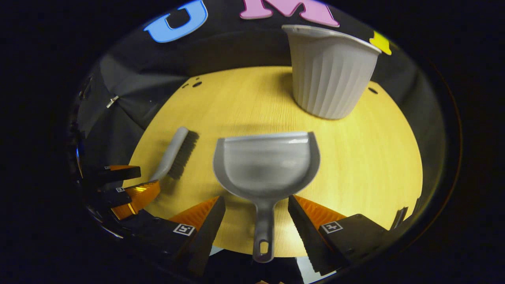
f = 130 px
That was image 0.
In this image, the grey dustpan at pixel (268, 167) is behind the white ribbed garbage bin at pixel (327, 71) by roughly 3.2 inches.
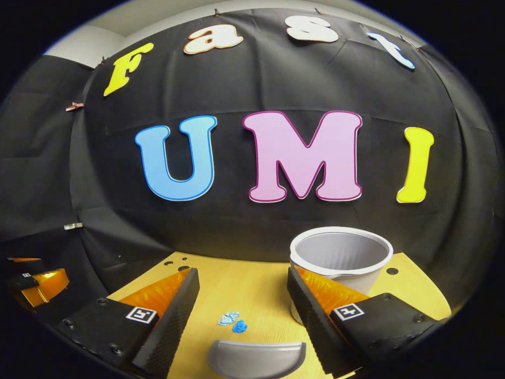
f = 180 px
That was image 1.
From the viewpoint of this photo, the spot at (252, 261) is 27.2 inches away.
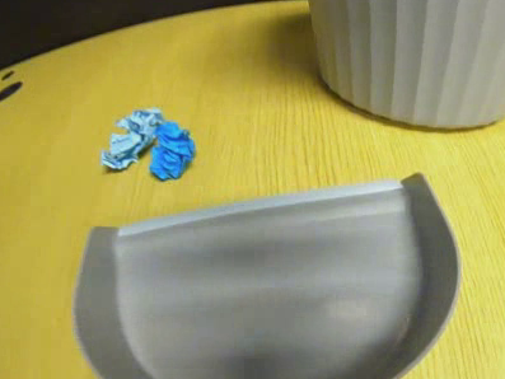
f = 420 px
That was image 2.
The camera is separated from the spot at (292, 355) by 7.4 inches.
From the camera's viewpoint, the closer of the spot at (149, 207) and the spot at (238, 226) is the spot at (238, 226).
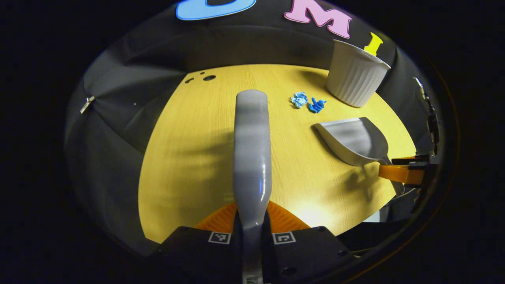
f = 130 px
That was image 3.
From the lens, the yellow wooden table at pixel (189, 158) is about 8.8 inches away.
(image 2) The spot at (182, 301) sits 8.6 inches from the camera.
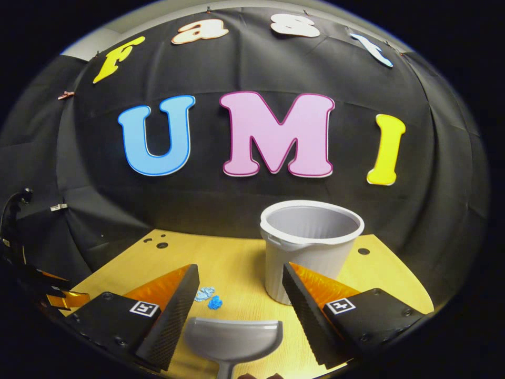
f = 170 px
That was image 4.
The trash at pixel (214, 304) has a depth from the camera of 12.3 inches.
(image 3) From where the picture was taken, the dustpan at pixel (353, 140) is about 8.8 inches away.
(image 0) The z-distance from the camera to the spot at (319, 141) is 8.9 inches.
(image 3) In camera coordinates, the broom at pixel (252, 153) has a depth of 4.1 inches.
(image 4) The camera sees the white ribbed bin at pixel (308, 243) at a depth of 9.4 inches.
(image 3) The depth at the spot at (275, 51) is 15.7 inches.
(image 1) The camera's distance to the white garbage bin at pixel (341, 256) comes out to 16.3 inches.
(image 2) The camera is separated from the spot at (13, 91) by 20.2 inches.
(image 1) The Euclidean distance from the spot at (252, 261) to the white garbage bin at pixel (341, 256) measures 15.6 inches.
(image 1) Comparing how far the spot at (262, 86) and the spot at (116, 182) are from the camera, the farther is the spot at (116, 182).
